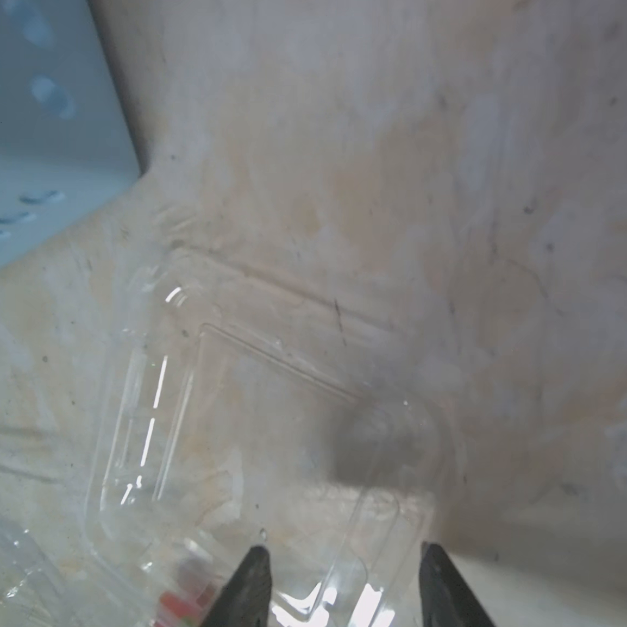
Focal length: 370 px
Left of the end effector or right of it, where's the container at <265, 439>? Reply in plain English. Left, as far as I can tell.
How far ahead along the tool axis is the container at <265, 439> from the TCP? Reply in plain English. Approx. 2.3 centimetres.
